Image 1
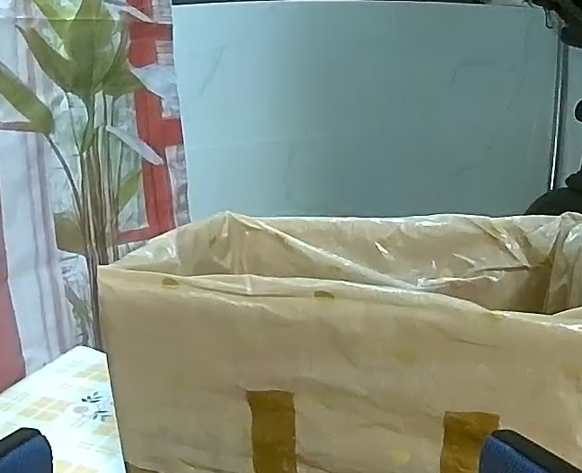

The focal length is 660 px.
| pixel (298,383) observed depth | 354 mm |
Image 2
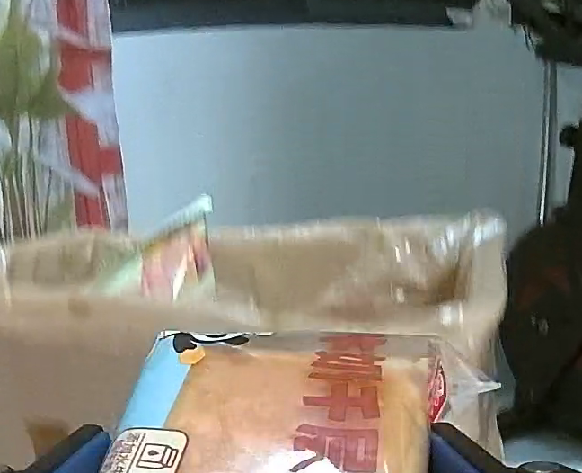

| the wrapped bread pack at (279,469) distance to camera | 107 mm |
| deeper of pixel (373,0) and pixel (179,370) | Pixel (373,0) |
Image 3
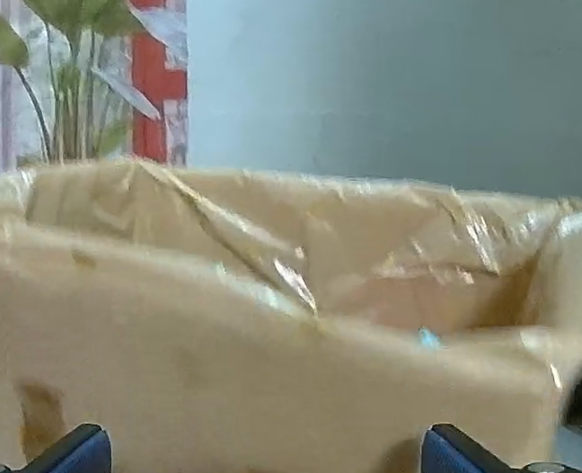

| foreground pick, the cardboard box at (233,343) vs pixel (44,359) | The cardboard box at (233,343) |
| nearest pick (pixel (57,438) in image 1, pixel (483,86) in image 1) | Pixel (57,438) in image 1 |
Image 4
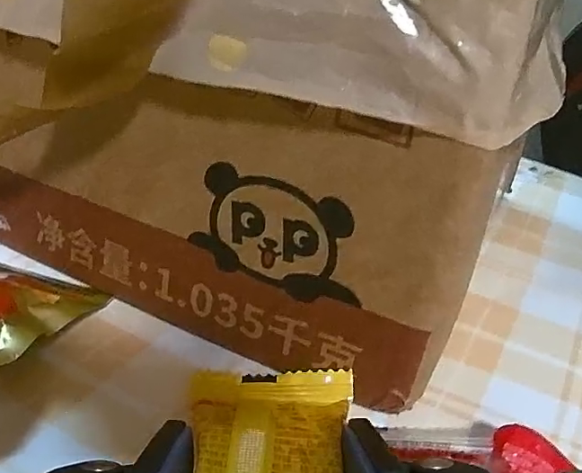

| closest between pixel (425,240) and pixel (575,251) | Pixel (425,240) |
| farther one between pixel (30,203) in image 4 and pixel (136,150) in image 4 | Pixel (30,203) in image 4 |
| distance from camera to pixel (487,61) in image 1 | 1660 mm |
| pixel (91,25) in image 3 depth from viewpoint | 795 mm |
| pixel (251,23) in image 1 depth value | 1378 mm |
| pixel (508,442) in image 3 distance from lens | 160 mm |
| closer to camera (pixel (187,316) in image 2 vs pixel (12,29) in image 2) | Pixel (187,316) in image 2 |
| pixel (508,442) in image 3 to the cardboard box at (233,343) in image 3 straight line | 82 mm |
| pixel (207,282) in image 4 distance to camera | 208 mm |
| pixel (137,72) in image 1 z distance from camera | 963 mm |
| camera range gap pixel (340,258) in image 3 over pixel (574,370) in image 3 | 225 mm |
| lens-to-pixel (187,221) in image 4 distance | 202 mm |
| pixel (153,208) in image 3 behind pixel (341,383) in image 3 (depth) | 256 mm |
